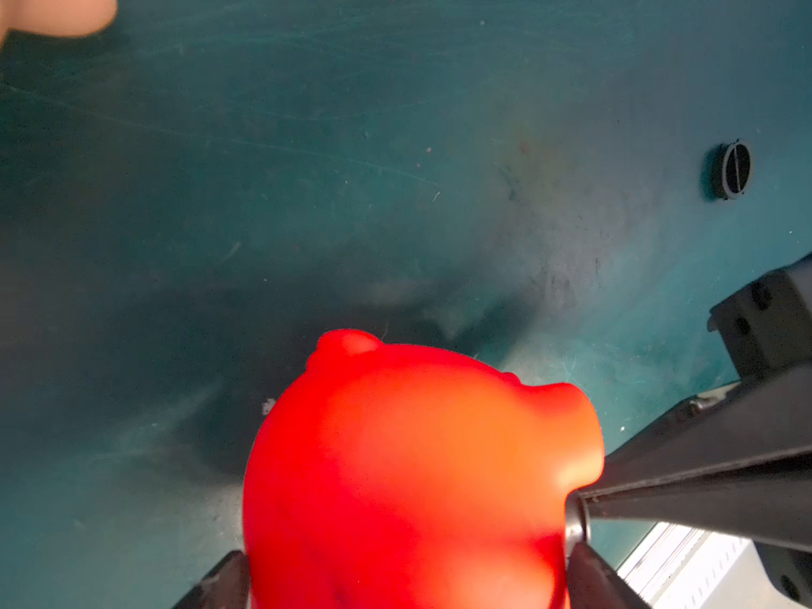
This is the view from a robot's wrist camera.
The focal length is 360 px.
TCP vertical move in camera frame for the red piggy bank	Up
